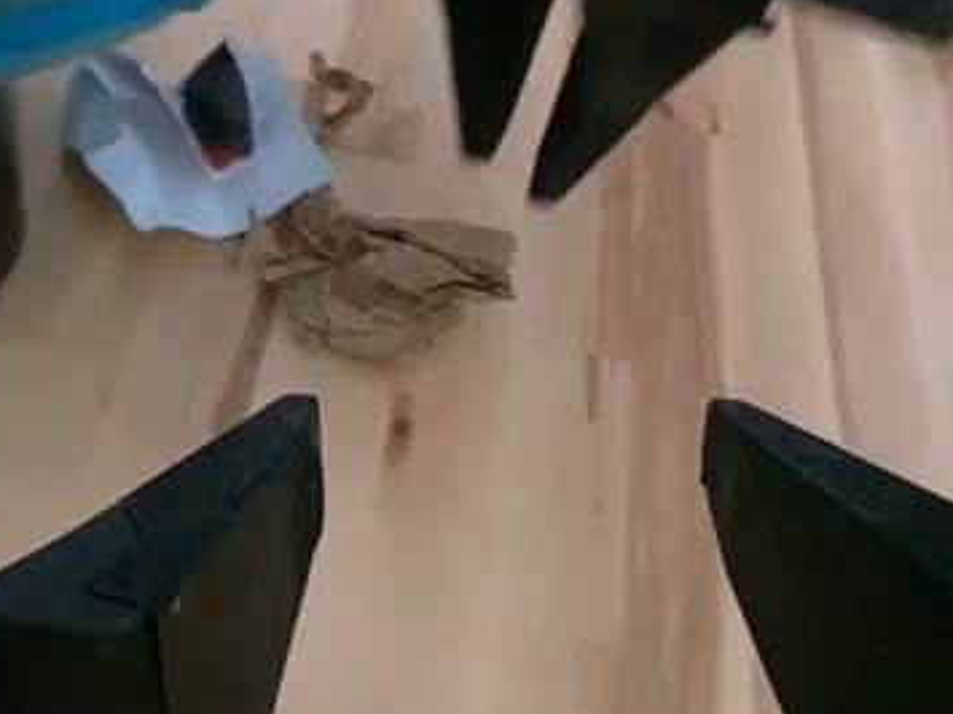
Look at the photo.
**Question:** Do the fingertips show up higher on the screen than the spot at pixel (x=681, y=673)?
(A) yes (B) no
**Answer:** A

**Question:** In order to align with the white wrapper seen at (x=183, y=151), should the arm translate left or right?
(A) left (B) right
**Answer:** A

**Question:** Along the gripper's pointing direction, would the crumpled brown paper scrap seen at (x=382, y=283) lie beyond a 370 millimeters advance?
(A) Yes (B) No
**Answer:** B

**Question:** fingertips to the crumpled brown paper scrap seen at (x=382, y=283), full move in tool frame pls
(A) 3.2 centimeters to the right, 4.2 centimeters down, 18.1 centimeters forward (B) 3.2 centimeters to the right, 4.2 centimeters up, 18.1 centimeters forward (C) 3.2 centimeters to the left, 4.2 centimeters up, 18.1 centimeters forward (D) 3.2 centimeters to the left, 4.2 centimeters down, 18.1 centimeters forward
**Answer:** D

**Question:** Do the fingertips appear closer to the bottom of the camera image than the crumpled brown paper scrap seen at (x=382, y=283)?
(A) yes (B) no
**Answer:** A

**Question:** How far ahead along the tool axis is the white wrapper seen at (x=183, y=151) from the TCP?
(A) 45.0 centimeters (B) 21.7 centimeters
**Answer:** B

